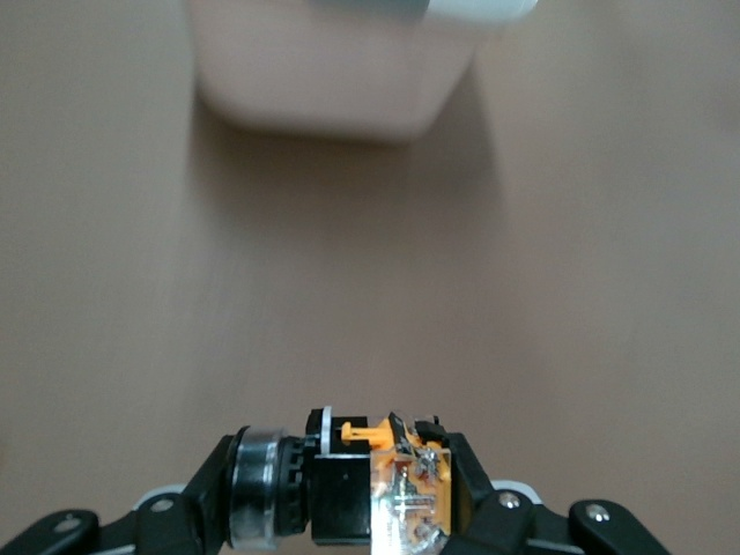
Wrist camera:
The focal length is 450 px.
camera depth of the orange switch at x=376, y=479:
132 millimeters
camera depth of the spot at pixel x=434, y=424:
155 millimeters
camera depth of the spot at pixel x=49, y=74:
330 millimeters
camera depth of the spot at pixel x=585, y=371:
336 millimeters
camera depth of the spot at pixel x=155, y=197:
310 millimeters
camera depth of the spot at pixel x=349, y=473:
132 millimeters
